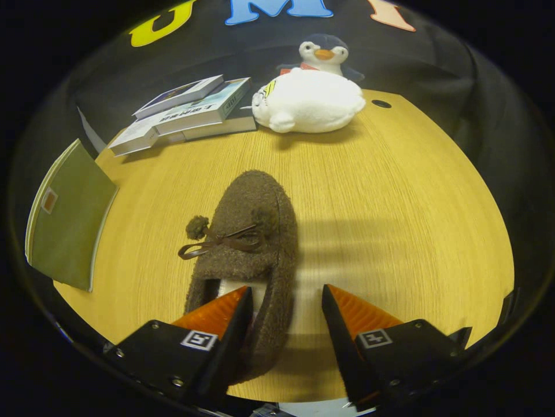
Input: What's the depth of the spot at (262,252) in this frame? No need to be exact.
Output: 14 centimetres
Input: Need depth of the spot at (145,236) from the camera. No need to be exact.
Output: 24 centimetres
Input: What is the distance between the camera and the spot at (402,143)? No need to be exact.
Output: 28 centimetres
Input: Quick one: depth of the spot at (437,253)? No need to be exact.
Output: 16 centimetres
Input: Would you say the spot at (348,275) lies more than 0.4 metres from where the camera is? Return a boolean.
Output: false
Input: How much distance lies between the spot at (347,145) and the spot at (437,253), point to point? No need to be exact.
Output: 23 centimetres
